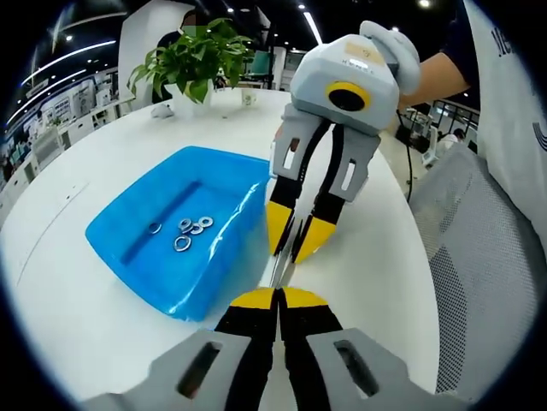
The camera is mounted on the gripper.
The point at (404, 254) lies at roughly 0.179m from the camera.
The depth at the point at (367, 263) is 0.167m.
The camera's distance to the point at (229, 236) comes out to 0.122m.
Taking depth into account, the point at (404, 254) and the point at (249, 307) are 0.197m apart.
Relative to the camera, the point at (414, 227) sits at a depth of 0.220m.
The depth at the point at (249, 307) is 0.082m.
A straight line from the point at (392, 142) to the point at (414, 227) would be 4.764m long.
